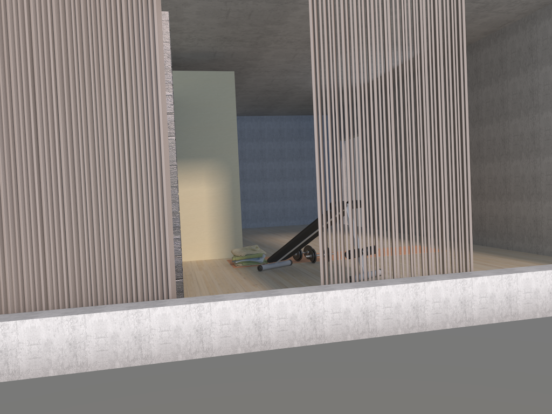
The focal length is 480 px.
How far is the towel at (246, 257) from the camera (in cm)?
581.7
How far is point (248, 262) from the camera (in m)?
5.814
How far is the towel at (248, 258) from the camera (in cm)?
583.2
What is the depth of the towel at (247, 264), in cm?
585.8
